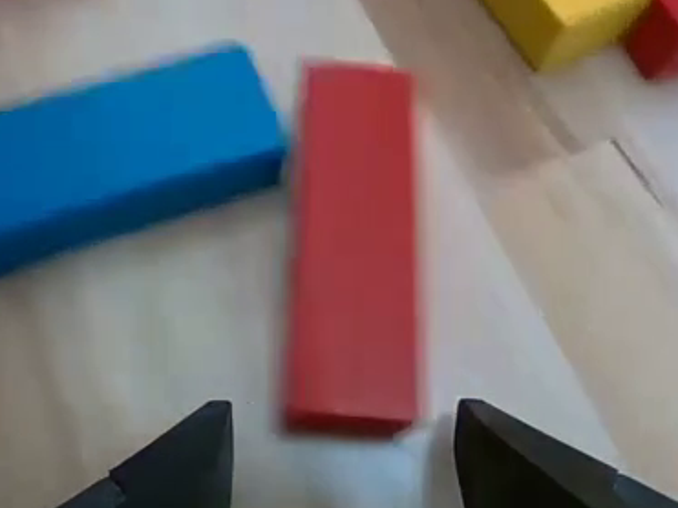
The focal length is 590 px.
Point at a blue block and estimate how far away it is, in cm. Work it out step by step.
Position in the image: (48, 169)
Edge pixels: (27, 102), (68, 246)
Size in pixels = √((68 - 27)² + (246 - 102)²) = 150 px
True size ≈ 3.1 cm
Distance = focal length · true size / size in pixels = 590 · 3.1 / 150 = 12.2 cm
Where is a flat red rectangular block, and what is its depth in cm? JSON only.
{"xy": [351, 245], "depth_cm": 11.3}
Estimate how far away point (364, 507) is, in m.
0.11
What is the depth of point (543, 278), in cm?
12.7
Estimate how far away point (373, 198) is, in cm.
11.7
